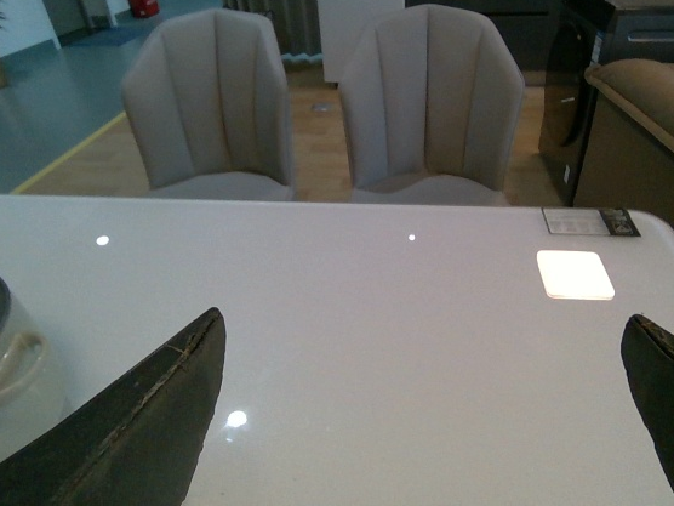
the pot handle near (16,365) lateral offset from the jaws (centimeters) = left: 30.2
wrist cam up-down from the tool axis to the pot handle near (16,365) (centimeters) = down: 22.2
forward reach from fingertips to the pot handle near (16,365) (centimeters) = 19.5
